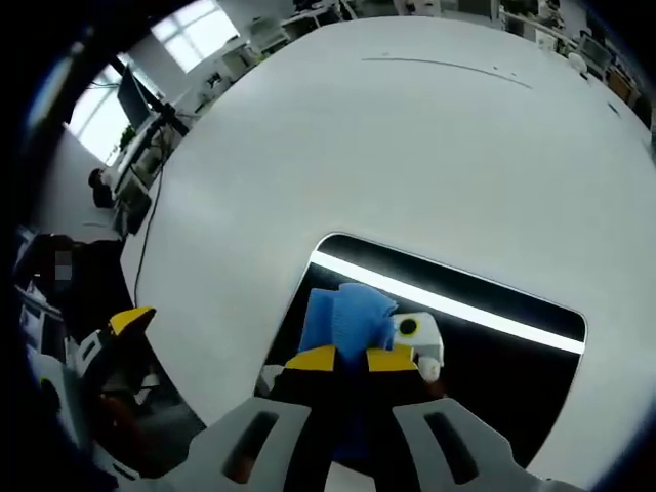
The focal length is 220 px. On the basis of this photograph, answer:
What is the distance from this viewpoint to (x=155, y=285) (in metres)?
0.231

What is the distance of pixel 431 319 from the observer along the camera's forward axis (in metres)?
0.116

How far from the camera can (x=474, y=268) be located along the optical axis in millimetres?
126

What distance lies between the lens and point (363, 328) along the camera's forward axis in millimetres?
105

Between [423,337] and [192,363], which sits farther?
[192,363]

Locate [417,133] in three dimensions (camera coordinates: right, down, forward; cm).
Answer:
(7.6, -11.4, 17.9)

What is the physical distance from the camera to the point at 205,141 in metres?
0.332

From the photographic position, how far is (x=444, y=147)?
0.165 m

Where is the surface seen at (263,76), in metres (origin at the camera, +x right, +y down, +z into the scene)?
(-0.194, -0.444, 0.392)

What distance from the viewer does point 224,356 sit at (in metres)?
0.159

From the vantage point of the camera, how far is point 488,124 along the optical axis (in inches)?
6.30

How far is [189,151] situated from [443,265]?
510 millimetres

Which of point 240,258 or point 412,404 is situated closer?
point 412,404

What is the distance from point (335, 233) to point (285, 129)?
17.9cm

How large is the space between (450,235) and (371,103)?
0.189 m

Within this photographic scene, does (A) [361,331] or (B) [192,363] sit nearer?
(A) [361,331]

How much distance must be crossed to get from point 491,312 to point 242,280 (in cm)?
19.7
